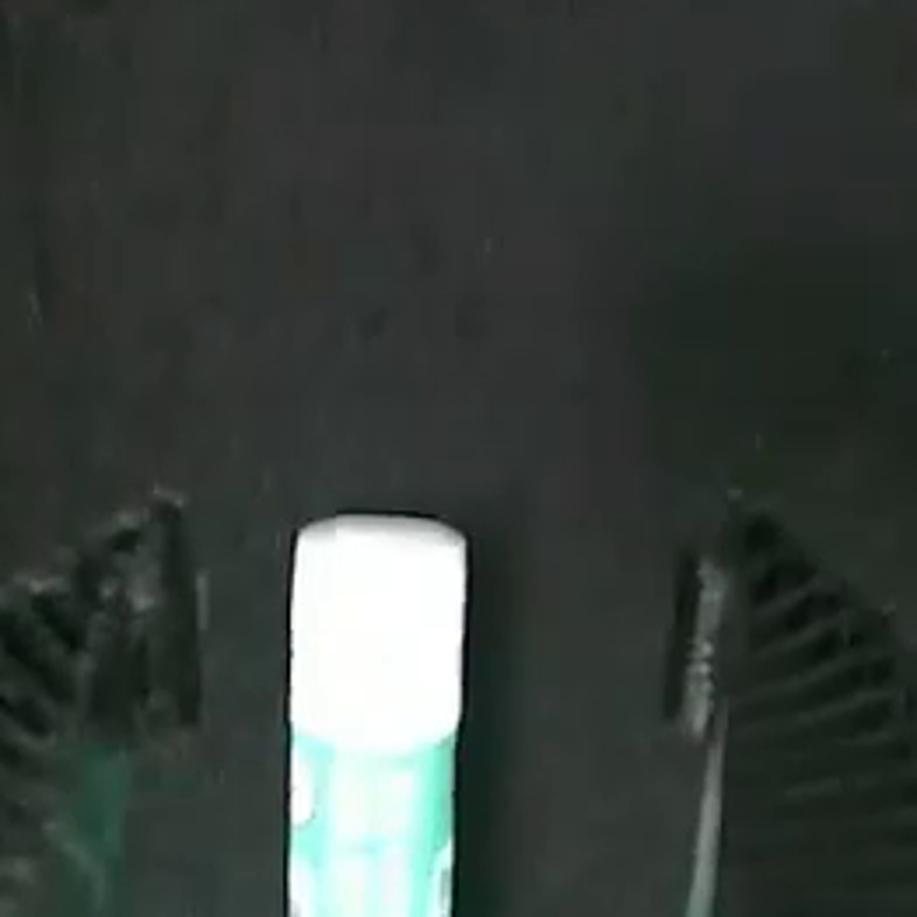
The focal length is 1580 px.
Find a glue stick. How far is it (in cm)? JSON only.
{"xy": [372, 880], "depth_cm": 19.5}
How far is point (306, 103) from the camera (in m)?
0.201
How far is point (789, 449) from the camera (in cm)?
20.4
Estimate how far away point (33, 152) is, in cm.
20.4
